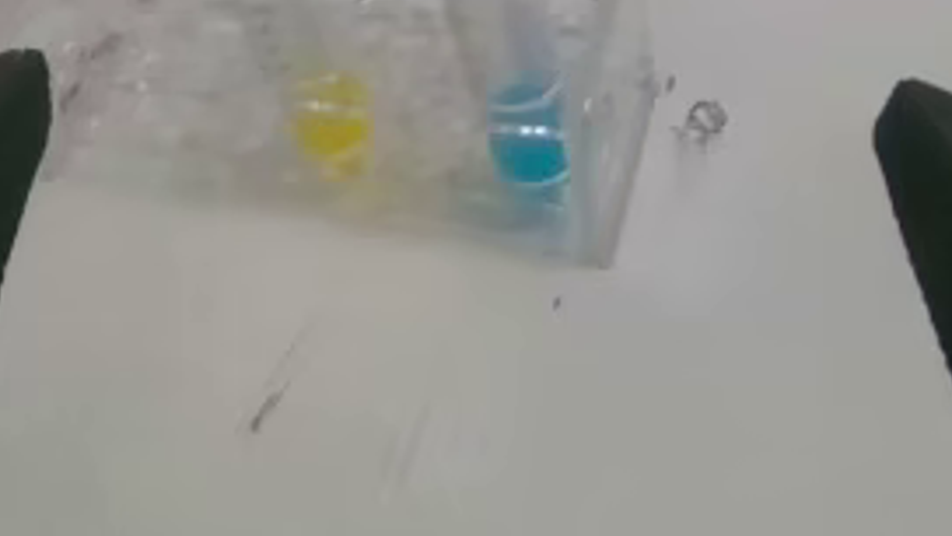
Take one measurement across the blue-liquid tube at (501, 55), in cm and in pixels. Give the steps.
Real size ≈ 2.7 cm
Edges: (464, 62), (554, 47)
Size in the image = √((554 − 464)² + (62 − 47)²) = 91 px
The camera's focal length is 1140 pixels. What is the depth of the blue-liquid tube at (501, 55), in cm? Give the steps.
Distance from the camera = focal length × real size ÷ size in the image = 1140 × 2.7 ÷ 91 = 33.8 cm
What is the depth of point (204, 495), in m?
0.37
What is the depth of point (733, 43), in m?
0.43
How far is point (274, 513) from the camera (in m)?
0.36
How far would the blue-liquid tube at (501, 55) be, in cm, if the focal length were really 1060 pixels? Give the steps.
Distance from the camera = focal length × real size ÷ size in the image = 1060 × 2.7 ÷ 91 = 31.5 cm
